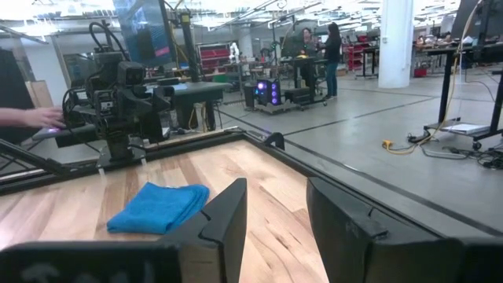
What's the depth of the blue cloth at x=161, y=207 in this frame (meters)? Answer: 0.460
What's the lateral misalignment of the blue cloth at x=161, y=207 relative to the jaws (meters)? Count right as positive. Answer: -0.175
Does the hand have to go higher or lower in its camera image to point at the blue cloth at x=161, y=207? Answer: down
